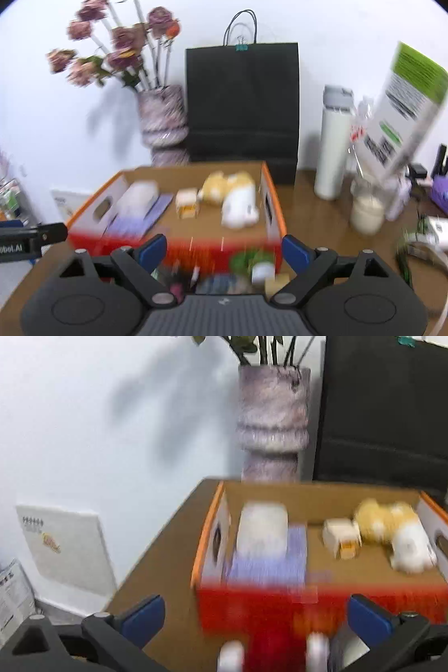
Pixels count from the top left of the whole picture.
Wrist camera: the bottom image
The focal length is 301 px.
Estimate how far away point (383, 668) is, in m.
0.064
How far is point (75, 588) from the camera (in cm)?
96.6
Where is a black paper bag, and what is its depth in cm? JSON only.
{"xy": [393, 411], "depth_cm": 43.3}
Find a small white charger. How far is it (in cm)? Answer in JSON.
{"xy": [341, 535], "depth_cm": 38.3}
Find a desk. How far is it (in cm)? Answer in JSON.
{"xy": [164, 559], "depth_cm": 38.1}
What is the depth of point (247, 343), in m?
0.407
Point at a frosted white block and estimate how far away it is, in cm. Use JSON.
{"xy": [262, 528], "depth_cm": 38.3}
